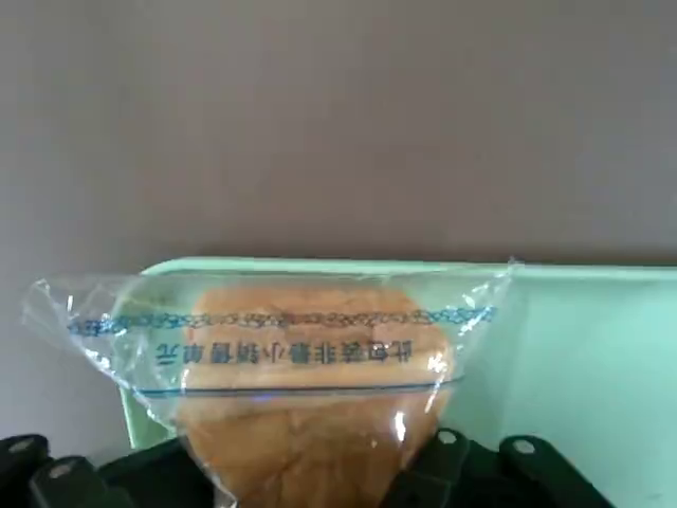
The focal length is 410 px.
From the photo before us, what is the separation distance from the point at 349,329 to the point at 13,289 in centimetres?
14.1

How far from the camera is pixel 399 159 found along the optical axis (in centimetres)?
13.4

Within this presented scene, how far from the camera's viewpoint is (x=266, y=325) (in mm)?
126

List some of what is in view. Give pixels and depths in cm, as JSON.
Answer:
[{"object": "bread pack", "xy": [307, 392], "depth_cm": 11.7}]

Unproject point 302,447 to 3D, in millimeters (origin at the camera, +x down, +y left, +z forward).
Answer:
(53, 11, 115)

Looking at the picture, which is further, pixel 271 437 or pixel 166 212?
pixel 166 212

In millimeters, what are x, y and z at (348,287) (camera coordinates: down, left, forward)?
(9, -3, 142)

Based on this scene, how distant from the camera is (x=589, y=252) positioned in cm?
13.5

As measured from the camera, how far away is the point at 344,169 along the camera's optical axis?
137mm

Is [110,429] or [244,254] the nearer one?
[244,254]

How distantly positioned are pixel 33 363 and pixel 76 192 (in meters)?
0.08

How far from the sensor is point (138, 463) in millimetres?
93

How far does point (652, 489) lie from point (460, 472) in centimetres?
11.8

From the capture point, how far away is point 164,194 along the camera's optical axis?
14.7 cm

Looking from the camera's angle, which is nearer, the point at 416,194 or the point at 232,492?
the point at 232,492

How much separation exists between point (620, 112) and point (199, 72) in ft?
0.43

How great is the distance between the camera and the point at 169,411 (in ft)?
0.38

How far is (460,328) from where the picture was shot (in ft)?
0.47
